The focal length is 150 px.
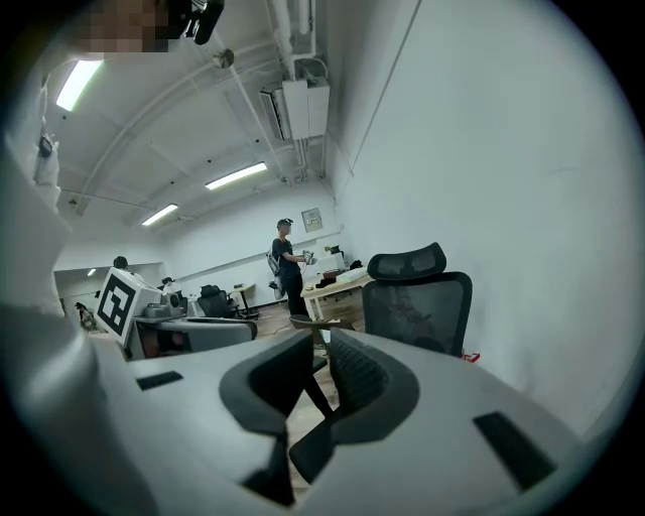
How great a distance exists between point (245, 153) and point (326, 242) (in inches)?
104.82

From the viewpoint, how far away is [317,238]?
12.415 ft

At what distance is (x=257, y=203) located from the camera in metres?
3.73

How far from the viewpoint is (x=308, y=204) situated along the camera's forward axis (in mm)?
3737

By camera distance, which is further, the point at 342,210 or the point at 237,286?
the point at 237,286

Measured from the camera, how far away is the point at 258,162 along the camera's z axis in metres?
2.24

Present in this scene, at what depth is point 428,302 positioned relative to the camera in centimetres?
56.4

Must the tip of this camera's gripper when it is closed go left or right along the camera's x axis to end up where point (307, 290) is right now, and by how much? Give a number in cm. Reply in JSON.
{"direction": "left", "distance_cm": 14.6}

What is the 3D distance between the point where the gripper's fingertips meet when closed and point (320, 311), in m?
2.42

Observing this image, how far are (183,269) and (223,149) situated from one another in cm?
382.1

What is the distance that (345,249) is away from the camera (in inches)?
145.57

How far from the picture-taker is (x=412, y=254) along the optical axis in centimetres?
65.8

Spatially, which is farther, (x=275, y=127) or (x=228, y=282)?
(x=228, y=282)

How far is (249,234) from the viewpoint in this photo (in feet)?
12.37

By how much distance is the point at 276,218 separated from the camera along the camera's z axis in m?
3.75

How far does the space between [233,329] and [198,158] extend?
142.35 inches

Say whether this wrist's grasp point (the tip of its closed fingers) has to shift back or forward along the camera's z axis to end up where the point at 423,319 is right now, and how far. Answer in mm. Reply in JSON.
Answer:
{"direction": "forward", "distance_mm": 440}

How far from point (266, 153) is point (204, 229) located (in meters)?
2.89

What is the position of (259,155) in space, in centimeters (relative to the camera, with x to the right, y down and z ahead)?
(-126.5, -206.9, 260.1)

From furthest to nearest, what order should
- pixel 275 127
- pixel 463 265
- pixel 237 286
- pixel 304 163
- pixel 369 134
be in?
pixel 237 286
pixel 304 163
pixel 275 127
pixel 369 134
pixel 463 265

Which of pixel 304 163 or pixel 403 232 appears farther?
pixel 304 163

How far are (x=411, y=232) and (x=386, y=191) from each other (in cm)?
47.8

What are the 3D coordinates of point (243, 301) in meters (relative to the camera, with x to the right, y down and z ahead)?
(-2.079, 1.148, 3.672)

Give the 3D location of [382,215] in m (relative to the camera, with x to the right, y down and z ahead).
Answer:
(0.638, -0.458, 1.521)

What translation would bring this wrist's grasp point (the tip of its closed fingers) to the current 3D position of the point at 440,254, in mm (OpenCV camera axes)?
(459, -68, 389)

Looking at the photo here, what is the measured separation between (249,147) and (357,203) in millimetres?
2309

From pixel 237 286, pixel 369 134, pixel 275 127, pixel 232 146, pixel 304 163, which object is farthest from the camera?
pixel 237 286
